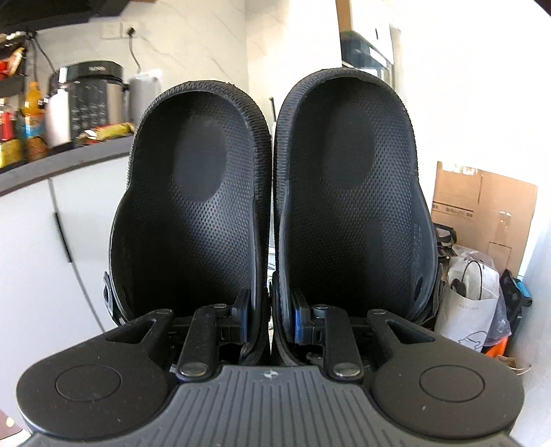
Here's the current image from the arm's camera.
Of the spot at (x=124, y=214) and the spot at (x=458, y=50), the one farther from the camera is the spot at (x=458, y=50).
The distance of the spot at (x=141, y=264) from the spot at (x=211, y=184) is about 6.2 cm.
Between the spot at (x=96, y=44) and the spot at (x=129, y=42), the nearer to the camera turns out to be the spot at (x=96, y=44).
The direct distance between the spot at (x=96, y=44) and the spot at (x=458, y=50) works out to 143.5 cm.
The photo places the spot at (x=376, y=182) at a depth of 13.7 cm.
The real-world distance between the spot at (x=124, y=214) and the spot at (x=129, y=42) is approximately 117.8 cm.
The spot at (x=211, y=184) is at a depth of 14.2 cm.
